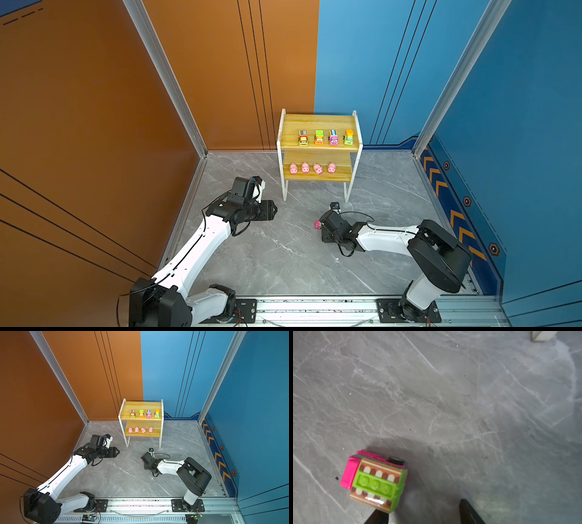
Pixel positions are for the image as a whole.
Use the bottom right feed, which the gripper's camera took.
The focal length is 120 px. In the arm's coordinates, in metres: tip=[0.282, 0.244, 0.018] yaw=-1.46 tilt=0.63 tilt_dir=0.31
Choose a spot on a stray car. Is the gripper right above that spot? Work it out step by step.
Stray car: pixel (375, 481)
Going straight down, the gripper lands at: (423, 501)
Offset right in the image ≈ -0.026 m
Offset up in the image ≈ 0.021 m
Image right, in the arm's axes = (cos(yaw), sin(yaw)) = (cos(-1.46), sin(-1.46)) = (0.111, -0.994)
Image up, in the arm's axes = (-sin(yaw), cos(yaw)) = (0.994, 0.111)
Move = offset right · image right + offset up · image up = -0.026 · (0.111, -0.994) + 0.021 · (0.994, 0.111) = (0.018, 0.028) m
Goal = tip + move = (0.282, 0.244) + (0.018, 0.028) = (0.300, 0.272) m
Distance to move = √(0.018² + 0.028²) = 0.033 m
Lined up (within 0.02 m)? 0.033 ≥ 0.02, so no
